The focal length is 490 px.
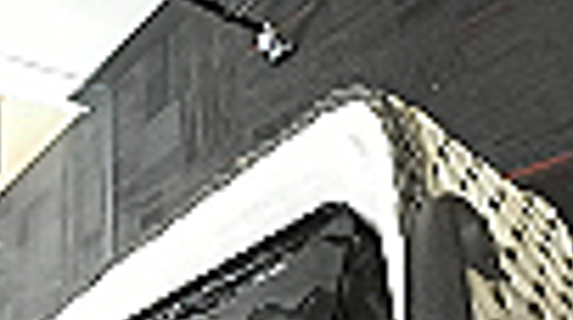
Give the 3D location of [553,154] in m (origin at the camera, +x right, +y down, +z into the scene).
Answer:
(0.445, -0.010, 0.771)

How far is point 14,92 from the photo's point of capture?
2073mm

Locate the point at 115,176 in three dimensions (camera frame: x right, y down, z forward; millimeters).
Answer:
(-640, 67, 1948)

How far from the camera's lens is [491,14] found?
90.7 centimetres

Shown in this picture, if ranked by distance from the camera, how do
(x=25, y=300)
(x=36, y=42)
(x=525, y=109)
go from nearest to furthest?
(x=525, y=109), (x=36, y=42), (x=25, y=300)

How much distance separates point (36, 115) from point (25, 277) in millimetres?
837

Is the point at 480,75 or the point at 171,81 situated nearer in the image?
the point at 480,75

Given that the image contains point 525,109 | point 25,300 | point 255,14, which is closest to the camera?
point 525,109

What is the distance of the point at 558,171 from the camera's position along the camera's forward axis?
0.759 metres

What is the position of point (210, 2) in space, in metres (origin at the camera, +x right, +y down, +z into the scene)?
(-0.168, -0.358, 1.167)

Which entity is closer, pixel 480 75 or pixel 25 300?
pixel 480 75

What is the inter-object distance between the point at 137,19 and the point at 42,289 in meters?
1.303

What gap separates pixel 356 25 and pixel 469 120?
400 mm

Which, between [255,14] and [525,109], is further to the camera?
[255,14]

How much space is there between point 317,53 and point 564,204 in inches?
27.98

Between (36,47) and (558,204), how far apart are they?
179.4cm

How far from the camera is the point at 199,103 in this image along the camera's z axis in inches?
63.31

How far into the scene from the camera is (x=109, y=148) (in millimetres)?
2033

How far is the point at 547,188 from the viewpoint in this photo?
30.16 inches

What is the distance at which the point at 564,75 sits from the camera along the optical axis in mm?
781

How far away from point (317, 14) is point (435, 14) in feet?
1.182

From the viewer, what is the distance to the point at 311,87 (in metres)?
1.237

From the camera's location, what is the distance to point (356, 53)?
3.760 feet
